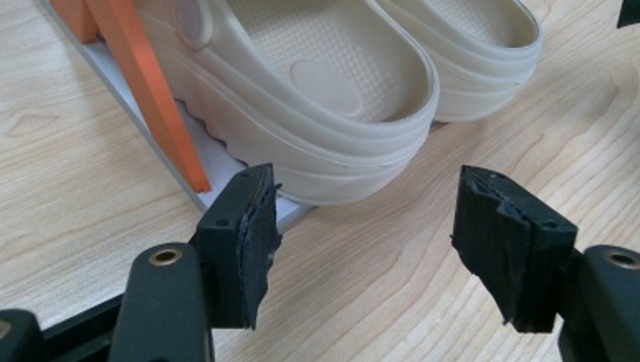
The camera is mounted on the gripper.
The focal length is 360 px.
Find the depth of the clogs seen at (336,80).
Around 17.0 cm.
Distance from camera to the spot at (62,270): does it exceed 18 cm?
No
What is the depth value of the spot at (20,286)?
I'd estimate 13.6 cm.
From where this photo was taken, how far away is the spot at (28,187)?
It's about 15.7 cm away.
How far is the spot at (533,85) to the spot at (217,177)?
Just about 25.7 cm.
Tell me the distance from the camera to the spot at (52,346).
Its depth is about 6.0 cm.
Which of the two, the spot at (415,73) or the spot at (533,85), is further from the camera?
The spot at (533,85), I'd say.
